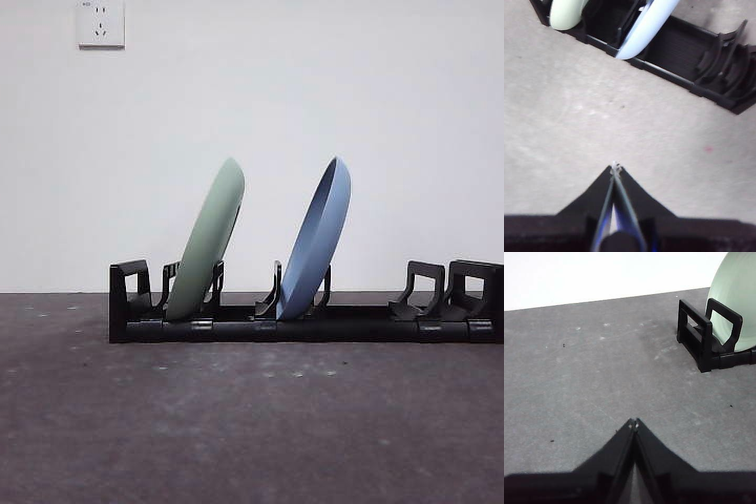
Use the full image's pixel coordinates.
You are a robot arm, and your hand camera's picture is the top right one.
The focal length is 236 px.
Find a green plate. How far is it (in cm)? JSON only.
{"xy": [566, 13], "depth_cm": 32.3}
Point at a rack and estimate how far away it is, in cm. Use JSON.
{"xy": [697, 58], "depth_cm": 43.0}
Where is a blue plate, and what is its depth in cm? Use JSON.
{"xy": [647, 26], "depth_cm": 29.3}
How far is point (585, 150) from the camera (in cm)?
40.0
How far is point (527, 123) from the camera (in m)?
0.414
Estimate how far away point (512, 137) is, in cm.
40.9
